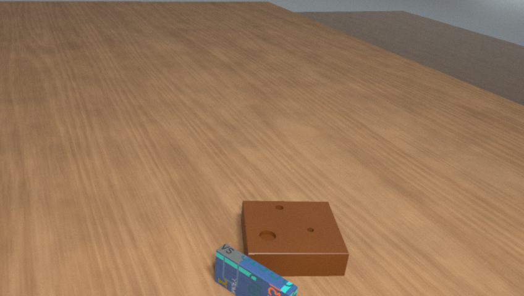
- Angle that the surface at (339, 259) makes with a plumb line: 0 deg
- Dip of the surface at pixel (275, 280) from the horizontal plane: 0 deg
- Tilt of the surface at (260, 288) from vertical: 0 deg
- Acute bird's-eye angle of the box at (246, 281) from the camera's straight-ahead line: 55 deg
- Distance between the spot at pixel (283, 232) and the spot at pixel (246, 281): 6.0 cm
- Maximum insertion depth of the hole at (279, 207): 0.4 cm
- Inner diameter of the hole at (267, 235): 1.3 cm
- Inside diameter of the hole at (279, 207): 0.7 cm
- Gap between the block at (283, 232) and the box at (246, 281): 1.0 cm
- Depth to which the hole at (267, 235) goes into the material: 0.4 cm
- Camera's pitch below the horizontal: 27 deg
